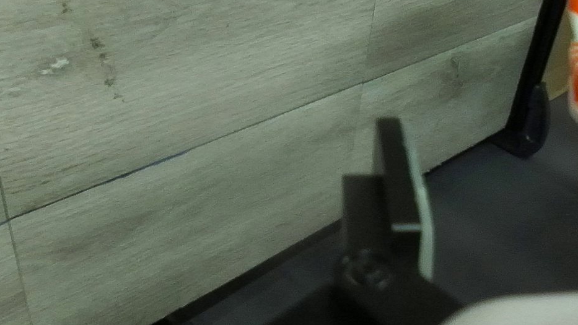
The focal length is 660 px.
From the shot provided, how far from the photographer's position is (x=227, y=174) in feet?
1.715

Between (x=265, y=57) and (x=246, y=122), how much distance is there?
5.4 centimetres

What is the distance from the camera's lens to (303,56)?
0.513 meters

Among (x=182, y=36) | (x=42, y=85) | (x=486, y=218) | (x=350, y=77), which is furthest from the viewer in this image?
(x=486, y=218)

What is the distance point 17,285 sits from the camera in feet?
1.455

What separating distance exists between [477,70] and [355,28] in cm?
23.0

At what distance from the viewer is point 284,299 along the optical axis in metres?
0.702

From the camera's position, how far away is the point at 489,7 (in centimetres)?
66.0

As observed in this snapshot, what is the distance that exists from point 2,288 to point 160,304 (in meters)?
0.142

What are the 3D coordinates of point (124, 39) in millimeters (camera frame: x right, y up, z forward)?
(-96, 73, 400)

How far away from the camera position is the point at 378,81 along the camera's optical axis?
59.6cm

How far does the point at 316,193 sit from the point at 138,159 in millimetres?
208

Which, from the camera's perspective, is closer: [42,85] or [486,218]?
[42,85]

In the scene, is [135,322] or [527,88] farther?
[527,88]

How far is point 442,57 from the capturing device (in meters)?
0.647

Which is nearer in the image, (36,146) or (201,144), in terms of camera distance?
(36,146)

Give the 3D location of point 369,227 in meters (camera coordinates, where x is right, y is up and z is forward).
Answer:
(0.015, -0.012, 0.123)

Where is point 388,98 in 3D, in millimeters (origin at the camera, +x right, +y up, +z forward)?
(93, 60, 620)

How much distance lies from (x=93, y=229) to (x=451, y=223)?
435 mm

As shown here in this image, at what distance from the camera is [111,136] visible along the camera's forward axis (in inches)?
16.97

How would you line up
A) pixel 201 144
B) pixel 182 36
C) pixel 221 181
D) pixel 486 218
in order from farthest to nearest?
1. pixel 486 218
2. pixel 221 181
3. pixel 201 144
4. pixel 182 36

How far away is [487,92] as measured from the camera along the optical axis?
0.753 metres

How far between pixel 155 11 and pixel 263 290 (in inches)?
15.05
